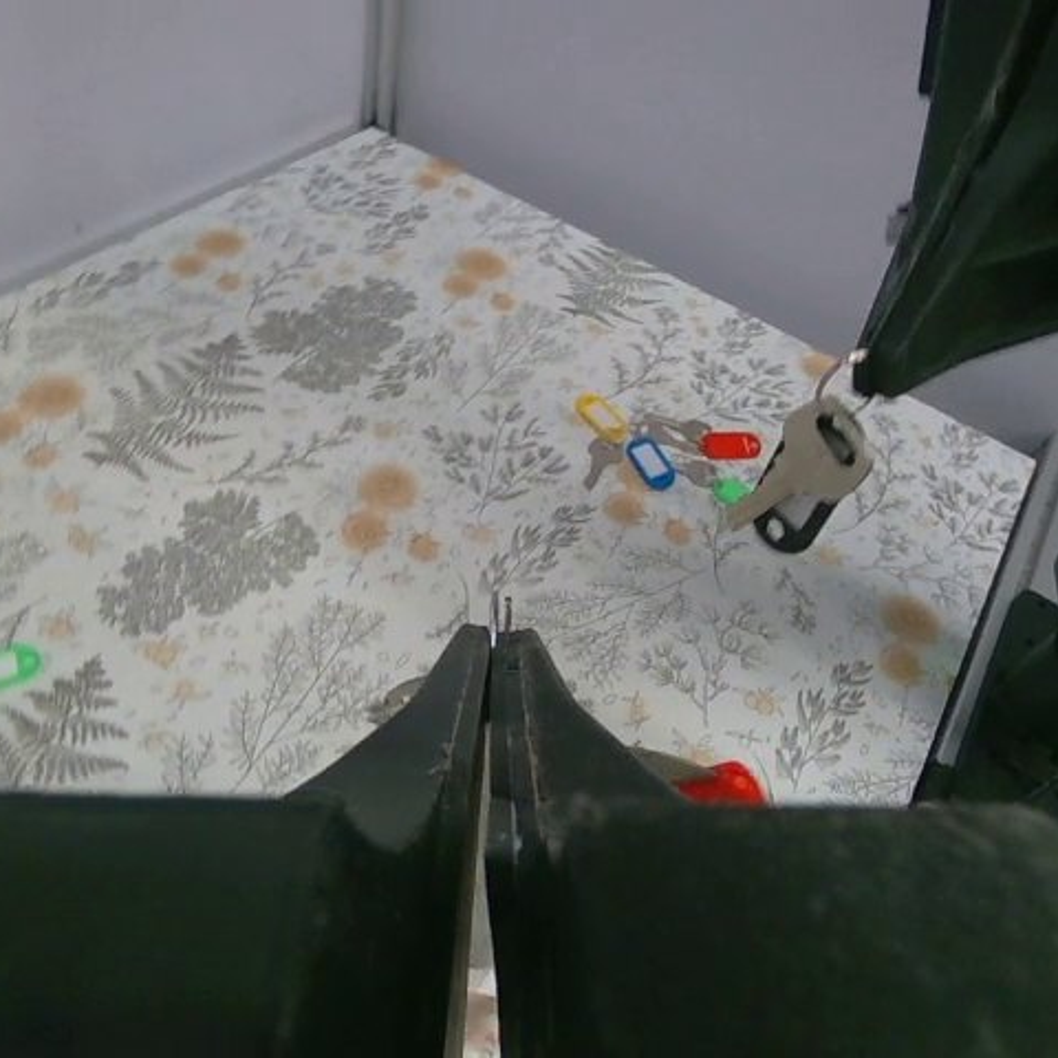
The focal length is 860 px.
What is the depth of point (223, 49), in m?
0.72
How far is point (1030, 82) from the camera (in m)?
0.19
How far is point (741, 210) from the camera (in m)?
0.77
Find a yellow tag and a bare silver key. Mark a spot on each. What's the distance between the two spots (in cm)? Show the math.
Yellow tag: pixel (594, 406), depth ≈ 65.2 cm
Bare silver key: pixel (818, 468), depth ≈ 21.6 cm
Difference in the image plane ≈ 8.4 cm
Depth difference = 65.2 - 21.6 = 43.6 cm
Total distance = √(difference in the image plane² + depth difference²) = √(8.4² + 43.6²) = 44.4 cm
